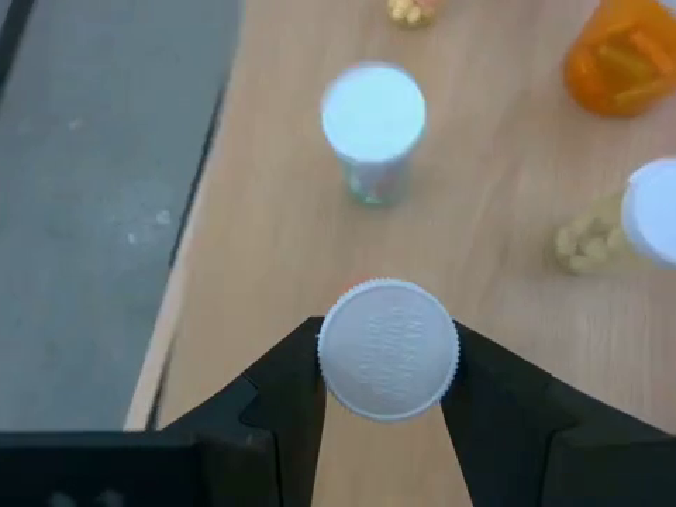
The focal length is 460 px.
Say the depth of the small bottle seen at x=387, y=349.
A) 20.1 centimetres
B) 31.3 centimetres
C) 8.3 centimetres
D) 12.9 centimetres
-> C
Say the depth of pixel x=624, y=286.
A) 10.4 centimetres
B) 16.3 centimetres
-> B
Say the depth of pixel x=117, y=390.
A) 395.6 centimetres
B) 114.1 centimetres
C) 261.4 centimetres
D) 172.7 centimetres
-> B
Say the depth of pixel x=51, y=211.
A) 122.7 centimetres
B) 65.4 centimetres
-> A
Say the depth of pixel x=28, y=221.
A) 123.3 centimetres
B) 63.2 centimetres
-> A
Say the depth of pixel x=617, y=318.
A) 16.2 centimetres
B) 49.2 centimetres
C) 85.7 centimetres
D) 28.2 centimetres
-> A
